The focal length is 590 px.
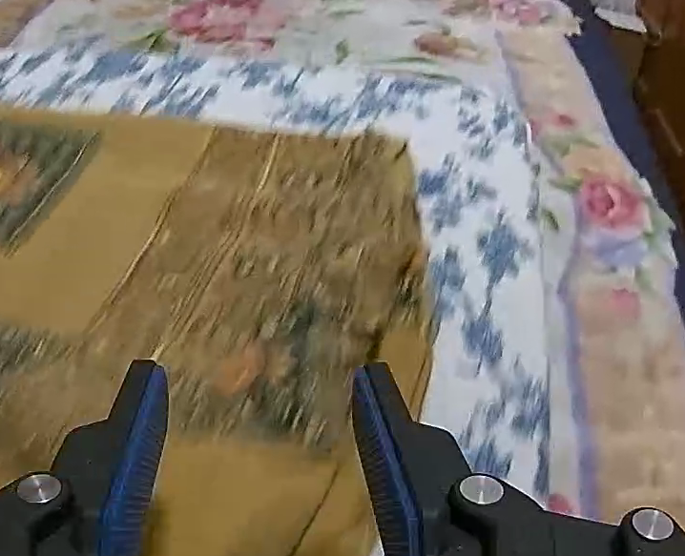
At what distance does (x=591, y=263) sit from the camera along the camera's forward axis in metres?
0.68

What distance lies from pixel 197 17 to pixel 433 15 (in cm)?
50.6

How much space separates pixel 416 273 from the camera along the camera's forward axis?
25.9 cm

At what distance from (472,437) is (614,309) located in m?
0.49

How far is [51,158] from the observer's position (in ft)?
1.02

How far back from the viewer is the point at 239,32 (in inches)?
42.10

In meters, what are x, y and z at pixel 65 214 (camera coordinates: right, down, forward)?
(-0.140, -0.031, 0.277)

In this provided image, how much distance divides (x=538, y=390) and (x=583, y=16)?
135.0 centimetres

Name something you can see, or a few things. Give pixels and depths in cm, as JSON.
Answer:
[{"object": "floral bedspread", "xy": [501, 191], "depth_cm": 31.9}]

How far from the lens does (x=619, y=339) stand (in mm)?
604

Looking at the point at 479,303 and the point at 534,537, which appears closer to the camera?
the point at 534,537

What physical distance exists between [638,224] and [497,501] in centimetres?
77.3

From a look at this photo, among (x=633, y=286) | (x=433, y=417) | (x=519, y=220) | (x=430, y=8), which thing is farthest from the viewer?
(x=430, y=8)

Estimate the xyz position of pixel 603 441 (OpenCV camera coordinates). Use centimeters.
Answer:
(25.3, 15.7, 51.8)

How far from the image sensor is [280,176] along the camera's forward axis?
0.30 m

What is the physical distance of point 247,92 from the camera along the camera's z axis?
0.38 meters

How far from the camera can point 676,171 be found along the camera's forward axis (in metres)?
1.60

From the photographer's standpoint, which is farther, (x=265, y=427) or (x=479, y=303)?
(x=479, y=303)
